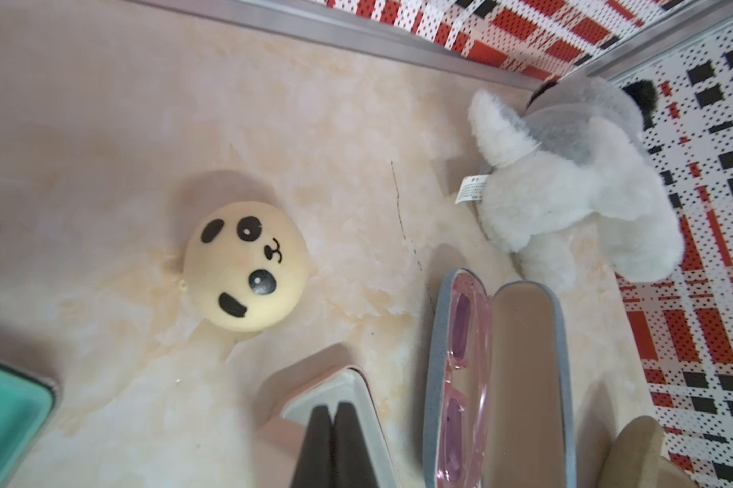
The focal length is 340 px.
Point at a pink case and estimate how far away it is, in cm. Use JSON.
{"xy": [312, 391], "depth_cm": 21.4}
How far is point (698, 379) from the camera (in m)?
0.46
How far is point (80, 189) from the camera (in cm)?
17.9
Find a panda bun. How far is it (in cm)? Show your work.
Position in the image: (247, 271)
Edge pixels: (212, 211), (278, 322)
Span in the image = sqrt((278 - 212)**2 + (322 - 211)**2) = 129 px
Real span ~ 6.6 cm
Distance = focal length * real span / span in the image = 340 * 6.6 / 129 = 17.4 cm
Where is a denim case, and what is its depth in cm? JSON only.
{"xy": [519, 376], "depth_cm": 24.9}
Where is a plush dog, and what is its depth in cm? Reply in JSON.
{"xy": [576, 181], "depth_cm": 25.6}
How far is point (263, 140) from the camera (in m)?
0.24
